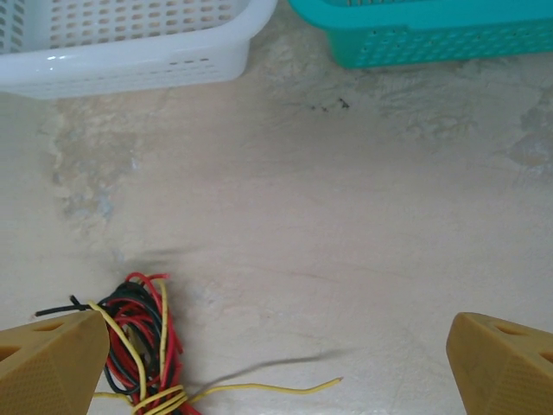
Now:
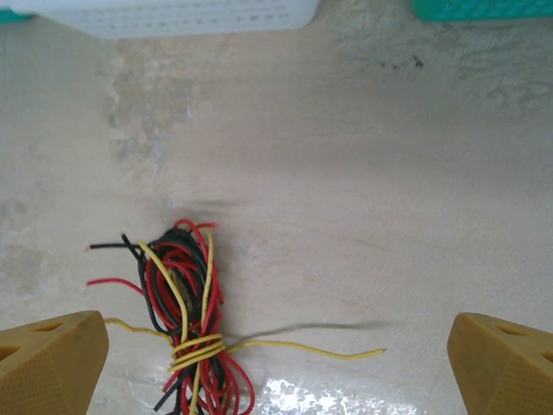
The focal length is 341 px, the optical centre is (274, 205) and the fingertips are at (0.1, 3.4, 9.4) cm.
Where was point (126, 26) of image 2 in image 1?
[62, 87]
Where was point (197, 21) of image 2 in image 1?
[134, 80]
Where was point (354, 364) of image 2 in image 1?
[317, 396]
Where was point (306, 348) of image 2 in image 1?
[268, 388]
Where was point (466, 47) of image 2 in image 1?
[383, 88]
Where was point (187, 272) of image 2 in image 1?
[142, 325]
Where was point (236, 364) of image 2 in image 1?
[200, 414]
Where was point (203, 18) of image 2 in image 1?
[139, 77]
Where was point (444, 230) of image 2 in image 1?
[384, 255]
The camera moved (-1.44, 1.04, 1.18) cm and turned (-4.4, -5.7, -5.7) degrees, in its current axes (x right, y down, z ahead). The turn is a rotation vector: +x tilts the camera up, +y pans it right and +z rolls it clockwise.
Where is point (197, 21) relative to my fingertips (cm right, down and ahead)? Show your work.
In image 1: (134, 80)
Lens distortion: small, but there's too little parallax to triangulate reliably
Depth ≈ 25.2 cm
Right of the camera = (x - centre x) * depth / focal length = (197 - 274) * 25.2 / 341 = -5.7 cm
Down from the camera = (y - centre y) * depth / focal length = (21 - 205) * 25.2 / 341 = -13.6 cm
Offset = (right, down, depth) - fingertips = (-5.7, -13.6, 25.2) - (0.1, 3.4, 9.4) = (-5.8, -17.0, 15.8) cm
Would closing now pinch that exact spot? no
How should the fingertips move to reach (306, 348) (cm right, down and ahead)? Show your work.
In image 1: (268, 388)
Lens distortion: small
Without the rotation = (268, 388) rotated by (4.4, 5.7, 5.7) degrees = (285, 356)
Shift in x = 285 - 306 = -21 px
Pixels from centre = 285 - 274 = 11 px
Depth = (focal length * move right - pixels from centre * move ahead) / shift = (341 * (-1.44) - 11 * 1.18) / (-21) = (-491.04 - 12.98) / (-21) = -504.02 / (-21) = 24.0 cm
Right of the camera = (x - centre x) * depth / focal length = (306 - 274) * 24.0 / 341 = 2.3 cm
Down from the camera = (y - centre y) * depth / focal length = (348 - 205) * 24.0 / 341 = 10.1 cm
Offset = (right, down, depth) - fingertips = (2.3, 10.1, 24.0) - (0.1, 3.4, 9.4) = (2.2, 6.7, 14.6) cm
Would closing now pinch that exact spot? no
